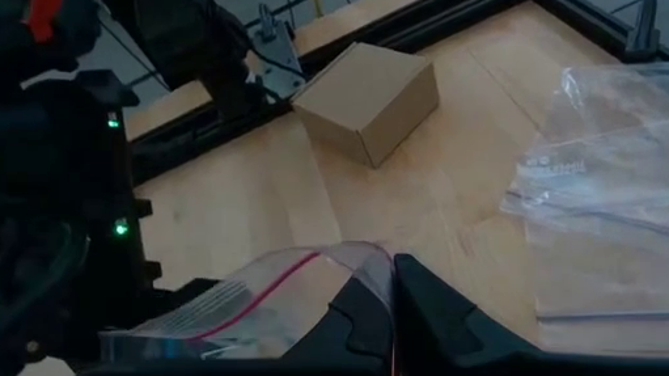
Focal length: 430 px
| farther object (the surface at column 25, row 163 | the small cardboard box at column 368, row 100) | The small cardboard box at column 368, row 100. |
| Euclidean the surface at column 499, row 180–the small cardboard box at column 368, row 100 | 13.8 cm. |
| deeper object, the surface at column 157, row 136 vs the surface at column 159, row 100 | The surface at column 159, row 100. |
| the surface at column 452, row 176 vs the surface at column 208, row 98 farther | The surface at column 208, row 98. |
